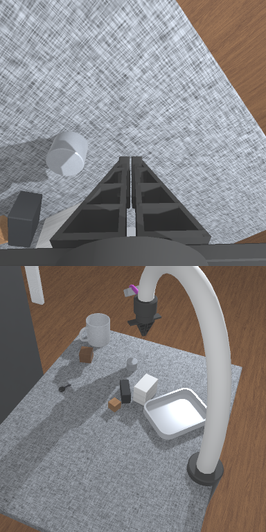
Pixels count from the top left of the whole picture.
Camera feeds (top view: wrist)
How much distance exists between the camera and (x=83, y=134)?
0.213m

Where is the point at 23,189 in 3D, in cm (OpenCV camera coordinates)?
(-13.8, 7.2, 25.8)

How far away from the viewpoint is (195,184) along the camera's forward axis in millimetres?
265

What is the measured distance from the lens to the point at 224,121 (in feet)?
0.689

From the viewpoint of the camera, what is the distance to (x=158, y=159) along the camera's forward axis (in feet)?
0.778

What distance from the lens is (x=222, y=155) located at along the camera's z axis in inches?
9.34

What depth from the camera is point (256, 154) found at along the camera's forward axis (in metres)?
0.239

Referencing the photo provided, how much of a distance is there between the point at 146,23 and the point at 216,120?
0.384 ft

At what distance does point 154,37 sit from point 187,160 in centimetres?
14.3

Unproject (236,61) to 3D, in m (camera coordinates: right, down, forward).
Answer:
(0.443, -0.308, 0.863)

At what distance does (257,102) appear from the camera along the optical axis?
98.0 centimetres

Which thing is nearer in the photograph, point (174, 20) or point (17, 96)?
point (174, 20)

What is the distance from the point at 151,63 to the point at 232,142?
130mm

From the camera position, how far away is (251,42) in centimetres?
82.0

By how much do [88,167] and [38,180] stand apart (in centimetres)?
6.7

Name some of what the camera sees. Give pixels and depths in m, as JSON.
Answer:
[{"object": "cylinder", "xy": [67, 154], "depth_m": 0.189}, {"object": "block", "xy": [23, 219], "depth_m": 0.232}]
